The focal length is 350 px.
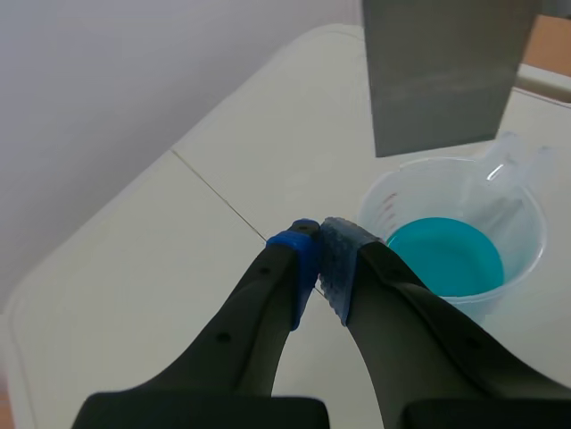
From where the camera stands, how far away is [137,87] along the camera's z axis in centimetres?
50.7

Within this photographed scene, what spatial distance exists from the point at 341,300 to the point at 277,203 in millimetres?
234

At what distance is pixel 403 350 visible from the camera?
0.082 meters

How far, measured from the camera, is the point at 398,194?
0.242m

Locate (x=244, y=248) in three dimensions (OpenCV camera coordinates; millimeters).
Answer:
(-41, 25, 333)

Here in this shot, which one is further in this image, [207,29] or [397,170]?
[207,29]

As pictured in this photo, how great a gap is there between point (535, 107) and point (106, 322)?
44.4 centimetres

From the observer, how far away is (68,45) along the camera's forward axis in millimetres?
436

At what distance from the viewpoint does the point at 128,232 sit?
1.294 ft

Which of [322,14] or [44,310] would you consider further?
[322,14]

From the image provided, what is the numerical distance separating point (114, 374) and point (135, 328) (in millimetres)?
41

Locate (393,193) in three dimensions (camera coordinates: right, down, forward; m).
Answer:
(0.072, -0.019, 0.240)

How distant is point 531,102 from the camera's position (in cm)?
31.0

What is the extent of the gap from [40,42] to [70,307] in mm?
319

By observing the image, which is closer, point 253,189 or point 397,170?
point 397,170

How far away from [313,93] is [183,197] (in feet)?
0.631

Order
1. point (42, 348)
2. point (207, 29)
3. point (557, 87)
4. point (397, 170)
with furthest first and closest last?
1. point (207, 29)
2. point (42, 348)
3. point (557, 87)
4. point (397, 170)

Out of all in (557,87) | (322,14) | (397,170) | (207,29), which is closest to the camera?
(397,170)

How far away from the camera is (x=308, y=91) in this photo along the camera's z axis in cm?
41.5

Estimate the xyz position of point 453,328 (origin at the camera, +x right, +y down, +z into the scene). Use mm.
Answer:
(34, 22, 72)

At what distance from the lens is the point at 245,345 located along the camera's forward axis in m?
0.068

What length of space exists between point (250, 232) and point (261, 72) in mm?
242

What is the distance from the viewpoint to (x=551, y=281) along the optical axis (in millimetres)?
235
